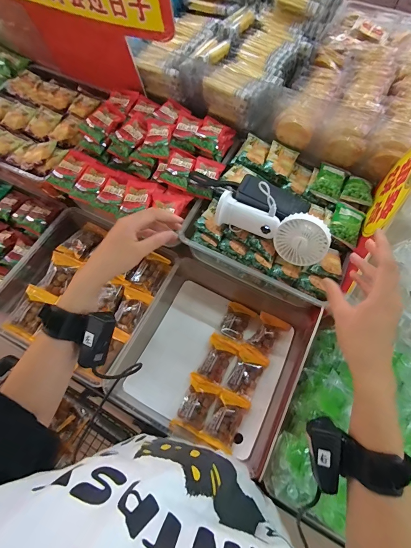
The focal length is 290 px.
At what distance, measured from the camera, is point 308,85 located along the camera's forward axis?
2.031 ft

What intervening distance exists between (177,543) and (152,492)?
4.0 cm

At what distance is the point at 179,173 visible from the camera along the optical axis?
21.85 inches

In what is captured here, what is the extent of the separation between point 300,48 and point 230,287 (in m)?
0.543

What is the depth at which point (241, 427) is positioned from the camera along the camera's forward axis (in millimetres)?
545

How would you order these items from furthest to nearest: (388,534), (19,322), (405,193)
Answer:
(19,322) → (405,193) → (388,534)

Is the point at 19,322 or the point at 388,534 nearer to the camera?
the point at 388,534

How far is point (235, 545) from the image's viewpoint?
22.1 centimetres

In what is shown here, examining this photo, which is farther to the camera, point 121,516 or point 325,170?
point 325,170

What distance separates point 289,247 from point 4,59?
2.817ft

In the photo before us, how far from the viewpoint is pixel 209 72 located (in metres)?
0.577

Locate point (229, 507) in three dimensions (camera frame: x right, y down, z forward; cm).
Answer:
(2.6, 24.4, 30.3)

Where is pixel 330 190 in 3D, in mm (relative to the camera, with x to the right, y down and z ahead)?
(239, -160, 555)

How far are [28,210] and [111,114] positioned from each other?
293mm

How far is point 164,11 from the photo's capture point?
480mm

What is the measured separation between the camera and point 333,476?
0.304m

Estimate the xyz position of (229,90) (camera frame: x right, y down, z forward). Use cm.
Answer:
(4.7, -35.0, 55.5)

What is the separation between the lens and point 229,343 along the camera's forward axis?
60.5cm

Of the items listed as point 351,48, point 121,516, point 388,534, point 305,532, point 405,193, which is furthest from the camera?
point 351,48

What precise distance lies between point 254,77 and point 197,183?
0.248 meters

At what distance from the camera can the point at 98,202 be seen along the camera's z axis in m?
0.552

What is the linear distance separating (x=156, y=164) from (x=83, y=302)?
1.127ft

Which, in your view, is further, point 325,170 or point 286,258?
point 325,170
